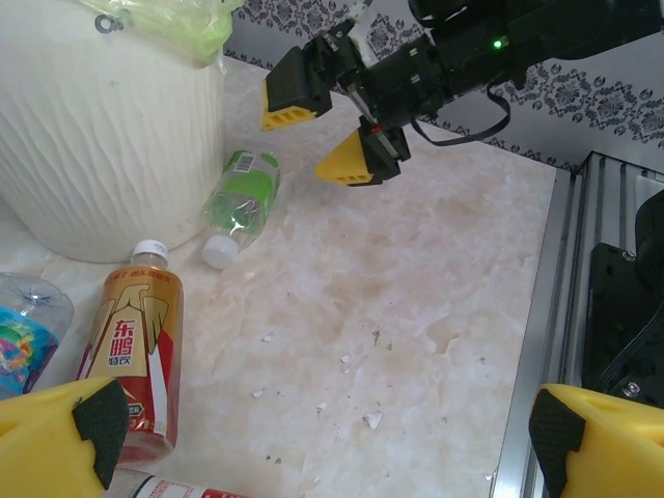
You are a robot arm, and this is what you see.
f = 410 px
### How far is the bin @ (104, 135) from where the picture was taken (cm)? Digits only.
29.8

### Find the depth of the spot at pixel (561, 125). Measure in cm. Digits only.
61.2

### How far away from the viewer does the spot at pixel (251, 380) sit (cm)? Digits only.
34.5

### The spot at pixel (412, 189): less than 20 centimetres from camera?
no

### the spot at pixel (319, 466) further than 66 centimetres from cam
no

